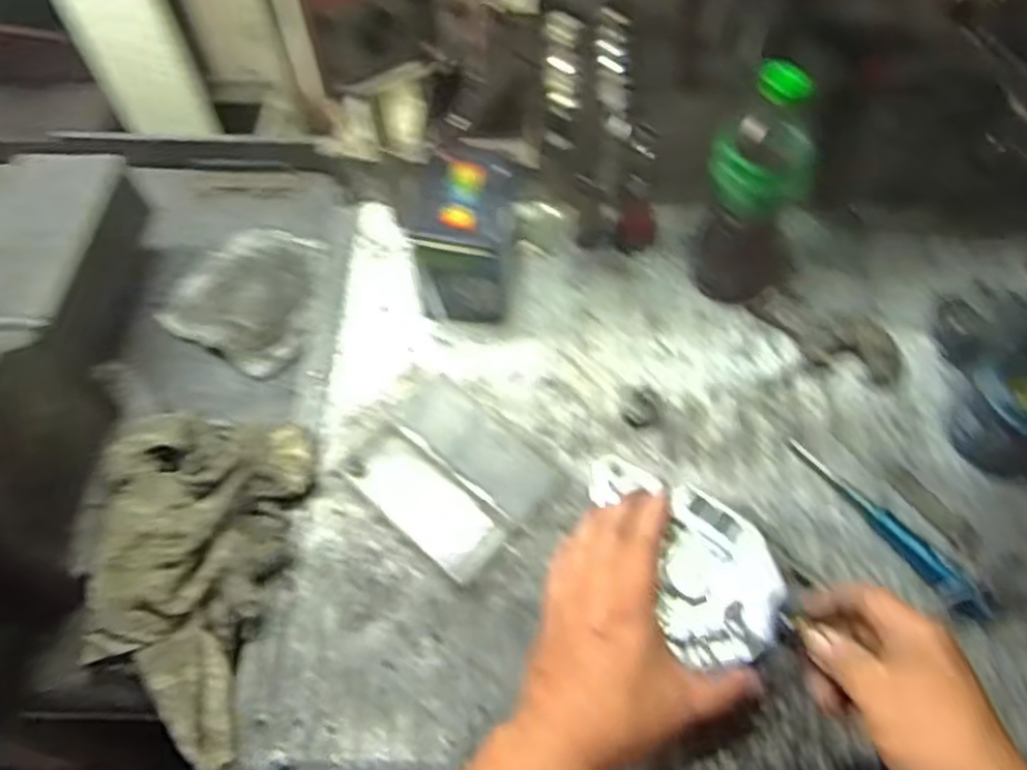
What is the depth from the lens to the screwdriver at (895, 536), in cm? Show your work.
Opposite edges: (800, 443), (977, 623)
Actual span parallel to the image plane ≈ 21.7 cm
Apparent span = √((977 - 800)² + (623 - 443)²) = 252 px
Focal length ≈ 820 px
Distance from the camera = focal length × actual span / apparent span = 820 × 21.7 / 252 = 70.6 cm
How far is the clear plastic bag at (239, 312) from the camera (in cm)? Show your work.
Opposite edges: (312, 240), (239, 373)
Actual span parallel to the image plane ≈ 16.5 cm
Apparent span = √((312 - 239)² + (373 - 240)²) = 152 px
Distance from the camera = focal length × actual span / apparent span = 820 × 16.5 / 152 = 89.0 cm
